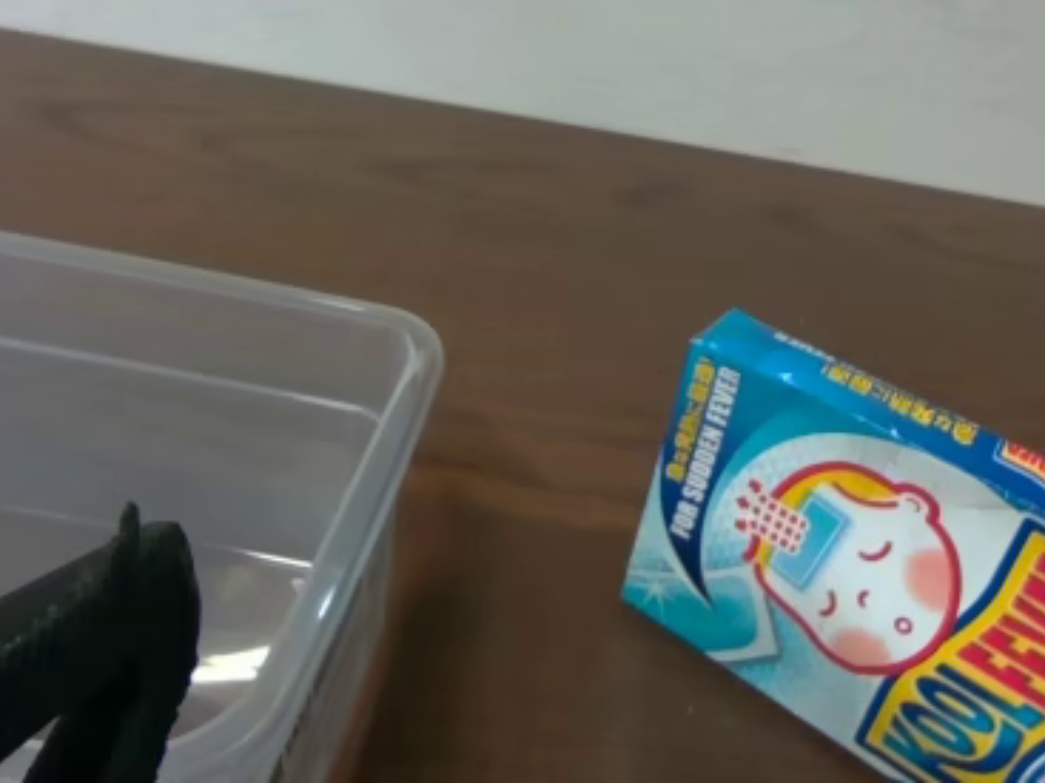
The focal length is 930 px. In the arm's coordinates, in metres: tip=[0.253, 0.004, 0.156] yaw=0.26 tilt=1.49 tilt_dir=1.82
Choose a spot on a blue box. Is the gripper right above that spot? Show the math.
Blue box: pixel (918, 570)
Spot straight below the gripper: below the picture
Offset right in the picture ≈ 0.080 m
Offset up in the picture ≈ 0.101 m
Picture right, in the arm's axes = (cos(yaw), sin(yaw)) = (cos(0.26), sin(0.26)) = (0.966, 0.257)
Picture up, in the arm's axes = (-sin(yaw), cos(yaw)) = (-0.257, 0.966)
Move = offset right × picture right + offset up × picture up = 0.080 × (0.966, 0.257) + 0.101 × (-0.257, 0.966) = (0.051, 0.118) m
New position = tip + move = (0.253, 0.004) + (0.051, 0.118) = (0.304, 0.122) m
Length of the move = √(0.051² + 0.118²) = 0.129 m
Lined up (within 0.02 m)? 0.129 ≥ 0.02, so no
